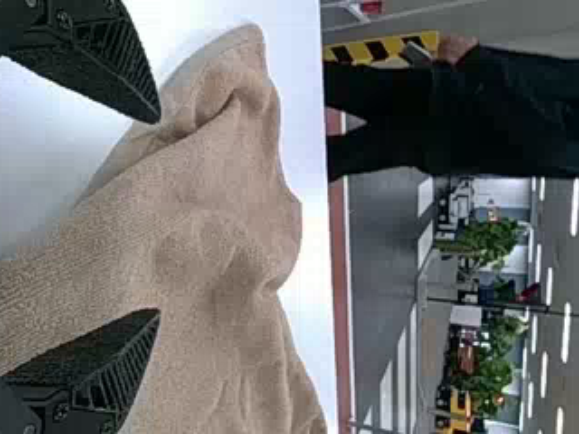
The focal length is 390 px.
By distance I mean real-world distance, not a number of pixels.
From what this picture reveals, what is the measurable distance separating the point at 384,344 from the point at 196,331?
4555mm

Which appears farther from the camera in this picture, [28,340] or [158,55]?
[158,55]

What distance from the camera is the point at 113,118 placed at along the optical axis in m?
0.259

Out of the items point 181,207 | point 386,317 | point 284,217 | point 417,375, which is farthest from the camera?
point 417,375

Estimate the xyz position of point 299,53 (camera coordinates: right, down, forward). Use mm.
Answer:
(13, -207, 493)

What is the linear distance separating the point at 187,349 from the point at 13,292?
14.1 centimetres

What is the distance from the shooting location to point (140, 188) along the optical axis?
0.261 m

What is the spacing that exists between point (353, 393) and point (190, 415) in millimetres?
3531

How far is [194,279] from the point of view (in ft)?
1.015

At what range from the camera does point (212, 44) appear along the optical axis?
1.122ft

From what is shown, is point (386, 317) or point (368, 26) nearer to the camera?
point (368, 26)

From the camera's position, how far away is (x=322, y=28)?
2.031 meters

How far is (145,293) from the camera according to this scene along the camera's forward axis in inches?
10.65

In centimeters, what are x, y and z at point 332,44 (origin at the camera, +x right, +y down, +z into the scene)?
(22.8, -92.1, 206.8)

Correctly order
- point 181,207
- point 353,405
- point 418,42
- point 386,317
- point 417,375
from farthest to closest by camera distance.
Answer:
point 417,375 → point 386,317 → point 353,405 → point 418,42 → point 181,207

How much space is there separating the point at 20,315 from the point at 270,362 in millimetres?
262

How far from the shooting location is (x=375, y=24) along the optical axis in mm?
1923

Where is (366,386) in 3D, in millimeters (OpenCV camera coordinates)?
(765, 1679, 3841)

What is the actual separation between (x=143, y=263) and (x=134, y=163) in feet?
0.217

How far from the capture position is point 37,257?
212 mm

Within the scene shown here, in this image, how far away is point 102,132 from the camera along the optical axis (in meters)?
0.253

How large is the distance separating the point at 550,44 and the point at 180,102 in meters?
2.178

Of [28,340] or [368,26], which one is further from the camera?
[368,26]
